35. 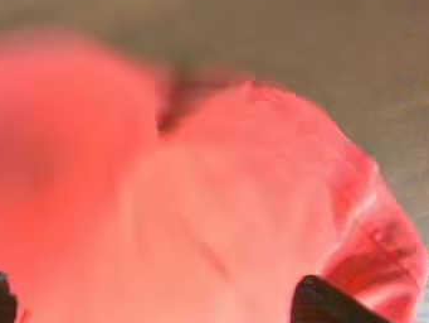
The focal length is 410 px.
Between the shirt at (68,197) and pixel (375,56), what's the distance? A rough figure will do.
0.24 meters

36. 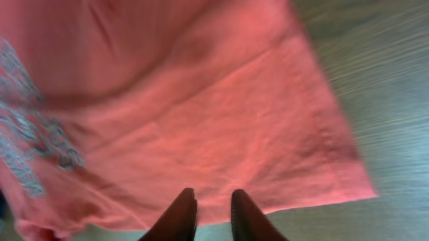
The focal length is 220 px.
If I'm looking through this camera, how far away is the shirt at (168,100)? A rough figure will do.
0.22 meters

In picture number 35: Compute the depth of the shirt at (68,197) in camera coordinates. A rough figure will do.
0.29 meters

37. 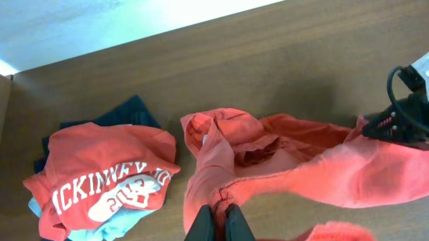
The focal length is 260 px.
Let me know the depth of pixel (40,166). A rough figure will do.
0.60 meters

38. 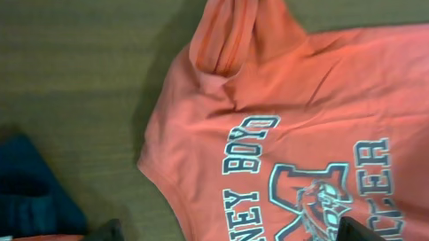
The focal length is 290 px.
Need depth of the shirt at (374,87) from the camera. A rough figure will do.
0.38 meters

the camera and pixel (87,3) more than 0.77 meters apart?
No

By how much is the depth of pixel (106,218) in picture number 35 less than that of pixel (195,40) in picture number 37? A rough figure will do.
0.40 meters

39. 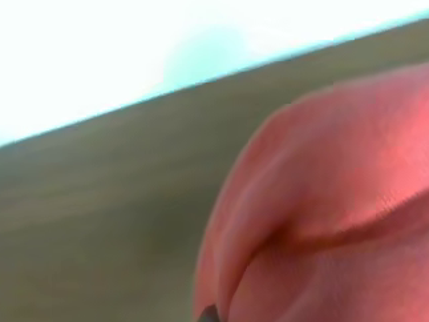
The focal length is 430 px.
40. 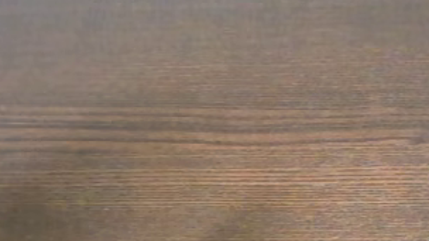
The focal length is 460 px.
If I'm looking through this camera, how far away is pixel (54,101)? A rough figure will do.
0.31 meters

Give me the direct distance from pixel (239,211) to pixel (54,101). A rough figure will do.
0.15 meters

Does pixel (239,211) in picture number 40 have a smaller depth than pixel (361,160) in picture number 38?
Yes

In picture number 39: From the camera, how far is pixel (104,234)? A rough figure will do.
0.51 meters

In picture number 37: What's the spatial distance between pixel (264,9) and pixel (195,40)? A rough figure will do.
0.20 meters

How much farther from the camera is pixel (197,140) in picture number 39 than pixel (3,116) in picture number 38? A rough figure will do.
0.18 meters

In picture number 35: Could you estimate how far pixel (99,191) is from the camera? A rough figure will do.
0.29 meters

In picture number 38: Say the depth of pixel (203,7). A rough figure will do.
0.36 meters

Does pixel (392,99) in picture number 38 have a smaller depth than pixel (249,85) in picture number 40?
No

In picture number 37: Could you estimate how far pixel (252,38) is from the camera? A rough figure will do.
0.65 meters

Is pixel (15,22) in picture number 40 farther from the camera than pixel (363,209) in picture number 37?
No

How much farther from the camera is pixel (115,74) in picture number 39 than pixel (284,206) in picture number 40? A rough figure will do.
0.31 meters

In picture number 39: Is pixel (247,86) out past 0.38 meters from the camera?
Yes

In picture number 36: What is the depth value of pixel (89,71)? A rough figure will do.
0.24 meters

